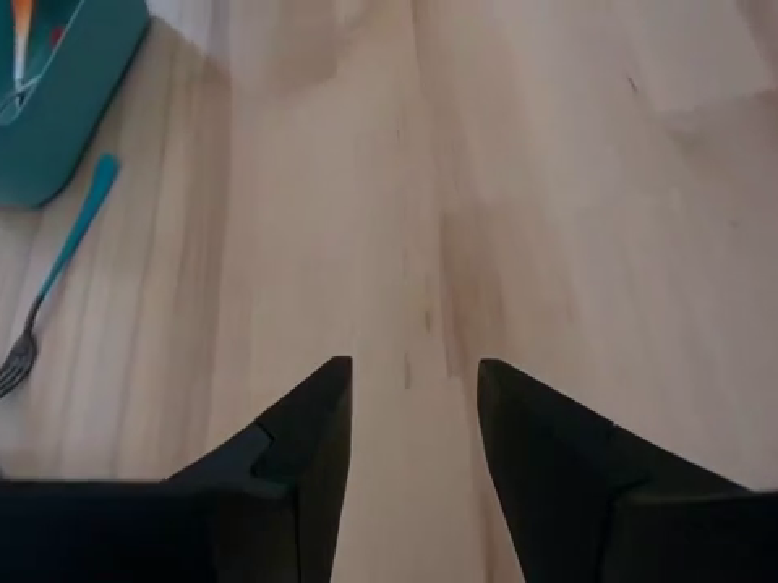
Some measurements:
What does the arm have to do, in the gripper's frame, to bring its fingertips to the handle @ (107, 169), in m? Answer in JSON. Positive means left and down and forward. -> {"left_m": 0.177, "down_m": -0.020, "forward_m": 0.233}
